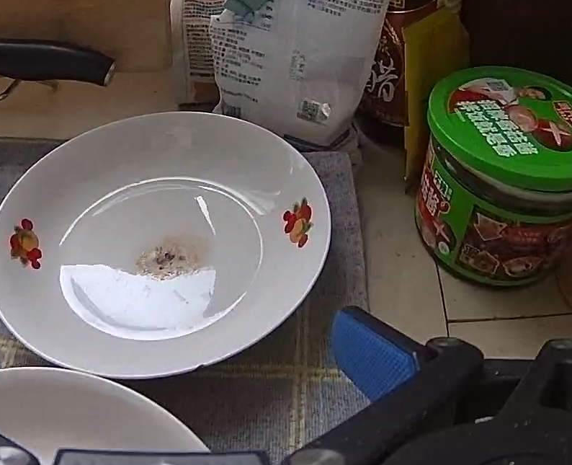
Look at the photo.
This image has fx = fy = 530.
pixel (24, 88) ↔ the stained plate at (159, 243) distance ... 0.233 m
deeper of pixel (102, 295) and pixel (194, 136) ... pixel (194, 136)
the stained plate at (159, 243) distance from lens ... 0.291 m
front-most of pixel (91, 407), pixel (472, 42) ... pixel (91, 407)
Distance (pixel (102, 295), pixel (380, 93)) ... 0.207 m
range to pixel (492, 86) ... 0.274 m
